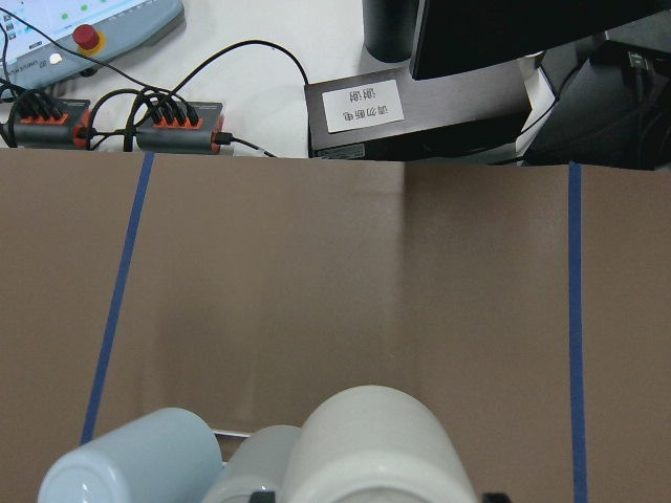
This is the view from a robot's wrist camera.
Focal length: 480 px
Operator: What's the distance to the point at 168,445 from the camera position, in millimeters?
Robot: The point at 168,445 sits about 282 millimeters away.
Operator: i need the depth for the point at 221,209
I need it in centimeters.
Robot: The point at 221,209 sits about 45.7 centimeters away.
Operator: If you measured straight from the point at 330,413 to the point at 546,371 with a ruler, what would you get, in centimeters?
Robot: I'd say 27.7 centimeters.
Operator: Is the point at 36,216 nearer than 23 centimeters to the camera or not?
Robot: No.
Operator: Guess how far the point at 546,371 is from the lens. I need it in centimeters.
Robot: 39.1 centimeters, roughly.
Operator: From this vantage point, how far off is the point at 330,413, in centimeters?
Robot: Looks like 17.7 centimeters.
